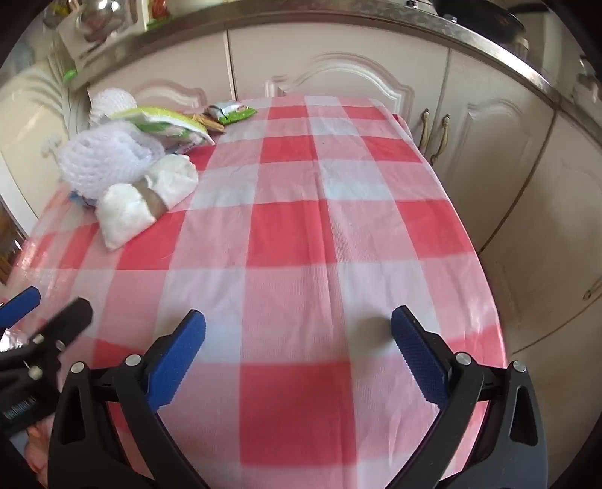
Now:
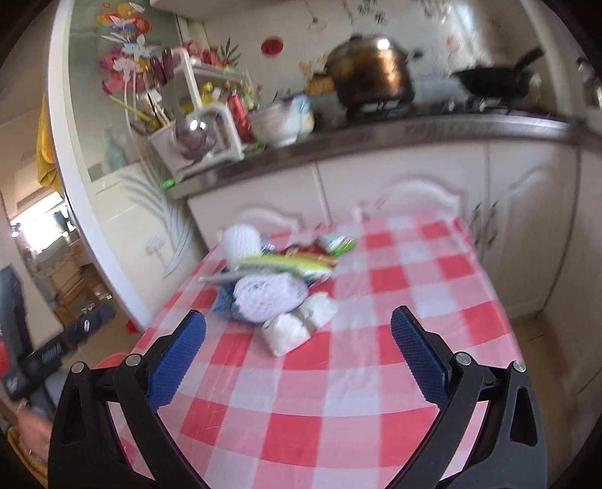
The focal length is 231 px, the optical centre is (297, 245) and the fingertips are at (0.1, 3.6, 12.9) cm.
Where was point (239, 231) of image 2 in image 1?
[107, 94]
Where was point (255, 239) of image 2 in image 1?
[125, 102]
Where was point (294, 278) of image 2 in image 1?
[144, 134]
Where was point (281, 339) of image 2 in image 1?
[110, 221]
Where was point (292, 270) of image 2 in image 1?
[137, 118]
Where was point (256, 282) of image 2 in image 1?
[88, 138]
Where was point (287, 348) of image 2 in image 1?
[120, 235]
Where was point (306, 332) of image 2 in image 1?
[148, 210]
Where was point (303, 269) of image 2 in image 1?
[150, 114]
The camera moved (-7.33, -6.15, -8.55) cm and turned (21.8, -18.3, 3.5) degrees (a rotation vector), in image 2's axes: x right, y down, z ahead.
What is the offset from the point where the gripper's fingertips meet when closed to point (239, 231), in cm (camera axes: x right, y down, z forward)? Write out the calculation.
Match in image 1: (107, 94)
Lens distortion: too large to triangulate
Depth ~ 36.9 cm
Right of the camera ~ -9.6 cm
Down from the camera ~ -2.3 cm
From the fingertips = (right, down, depth) - fingertips = (-9.6, -2.3, 36.9) - (0.1, 3.6, 12.9) = (-9.7, -5.9, 24.0) cm
Between the fingers? no
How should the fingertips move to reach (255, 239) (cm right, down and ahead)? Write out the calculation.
Match in image 1: (125, 102)
Lens distortion: too large to triangulate
Depth ~ 37.6 cm
Right of the camera = (x - centre x) * depth / focal length = (255 - 297) * 37.6 / 231 = -6.8 cm
Down from the camera = (y - centre y) * depth / focal length = (239 - 245) * 37.6 / 231 = -1.0 cm
From the fingertips = (right, down, depth) - fingertips = (-6.8, -1.0, 37.6) - (0.1, 3.6, 12.9) = (-6.9, -4.6, 24.7) cm
Between the fingers? no
